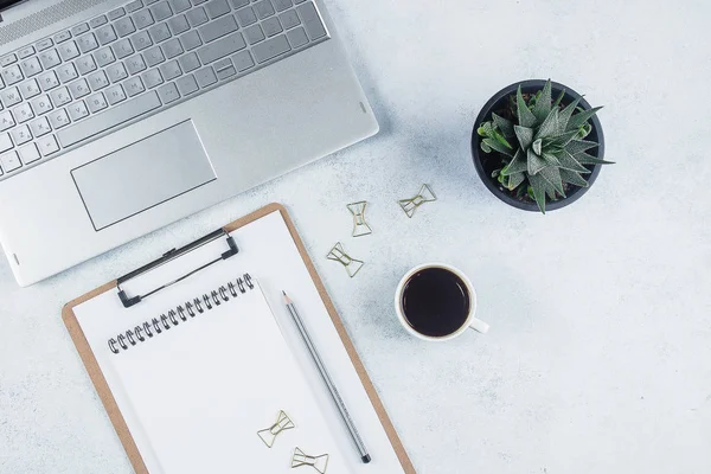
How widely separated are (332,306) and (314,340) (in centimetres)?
5

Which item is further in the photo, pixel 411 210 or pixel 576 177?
pixel 411 210

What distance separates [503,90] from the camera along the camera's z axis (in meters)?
0.70

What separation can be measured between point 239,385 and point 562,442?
0.41 metres

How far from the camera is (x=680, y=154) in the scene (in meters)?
0.81

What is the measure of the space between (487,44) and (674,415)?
0.53m

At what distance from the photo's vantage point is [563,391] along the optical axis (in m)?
0.79

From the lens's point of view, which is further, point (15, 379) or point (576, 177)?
point (15, 379)

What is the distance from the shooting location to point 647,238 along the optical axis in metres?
0.80

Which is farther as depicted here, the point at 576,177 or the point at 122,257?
the point at 122,257

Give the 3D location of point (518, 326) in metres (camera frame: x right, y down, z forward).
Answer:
(0.21, 0.11, 0.79)

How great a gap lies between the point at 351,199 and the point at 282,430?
298mm

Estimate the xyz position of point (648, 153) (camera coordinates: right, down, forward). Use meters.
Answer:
(0.38, -0.11, 0.81)

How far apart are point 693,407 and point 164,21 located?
2.67 feet

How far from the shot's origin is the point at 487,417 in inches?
31.1

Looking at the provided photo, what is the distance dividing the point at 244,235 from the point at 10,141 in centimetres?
30

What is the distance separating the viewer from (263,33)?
2.51ft

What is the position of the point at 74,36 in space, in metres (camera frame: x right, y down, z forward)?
(-0.34, -0.24, 0.76)

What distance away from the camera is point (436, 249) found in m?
0.80

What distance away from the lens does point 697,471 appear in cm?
79

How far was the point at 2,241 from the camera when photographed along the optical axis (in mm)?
762
